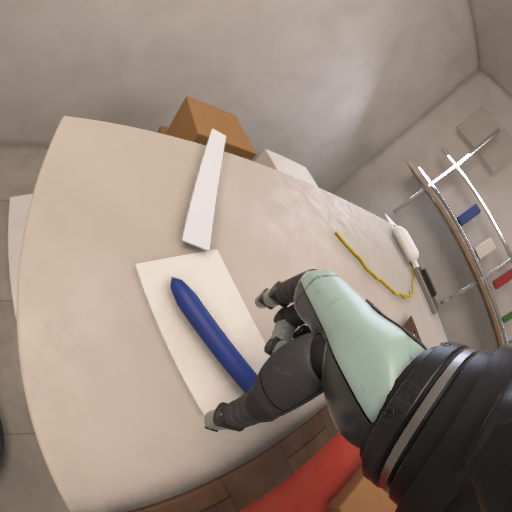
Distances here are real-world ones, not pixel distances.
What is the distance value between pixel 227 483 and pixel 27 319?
23.7 cm

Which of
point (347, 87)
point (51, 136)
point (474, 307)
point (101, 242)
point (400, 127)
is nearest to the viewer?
point (101, 242)

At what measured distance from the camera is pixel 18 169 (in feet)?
2.369

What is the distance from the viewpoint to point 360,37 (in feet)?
2.966

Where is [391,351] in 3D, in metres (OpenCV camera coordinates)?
(0.045, 0.032, 0.064)

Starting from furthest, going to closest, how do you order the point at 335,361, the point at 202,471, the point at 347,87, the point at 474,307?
the point at 474,307 → the point at 347,87 → the point at 202,471 → the point at 335,361

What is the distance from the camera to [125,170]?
28.7 cm

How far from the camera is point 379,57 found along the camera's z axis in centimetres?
105.2

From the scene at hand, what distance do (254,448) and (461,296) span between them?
89.13 inches

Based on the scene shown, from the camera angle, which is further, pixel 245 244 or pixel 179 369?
pixel 245 244

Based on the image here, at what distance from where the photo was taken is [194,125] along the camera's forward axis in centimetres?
63.5

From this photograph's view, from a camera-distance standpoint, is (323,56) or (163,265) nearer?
(163,265)

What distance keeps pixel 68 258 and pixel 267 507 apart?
341mm

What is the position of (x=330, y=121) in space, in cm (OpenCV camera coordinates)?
(58.7, -105.9, 157.4)

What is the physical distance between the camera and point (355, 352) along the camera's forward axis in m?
0.072

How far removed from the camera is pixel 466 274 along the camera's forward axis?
4.865ft

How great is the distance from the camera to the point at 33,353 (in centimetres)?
12.3

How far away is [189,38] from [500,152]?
2.458 meters

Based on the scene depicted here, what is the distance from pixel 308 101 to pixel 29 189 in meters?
1.772

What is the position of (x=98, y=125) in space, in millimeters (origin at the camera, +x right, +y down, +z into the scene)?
(-265, -220, 289)

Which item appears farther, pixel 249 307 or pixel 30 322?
pixel 249 307

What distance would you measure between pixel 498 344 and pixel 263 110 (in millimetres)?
2492

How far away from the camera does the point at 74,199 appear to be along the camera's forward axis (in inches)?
8.51
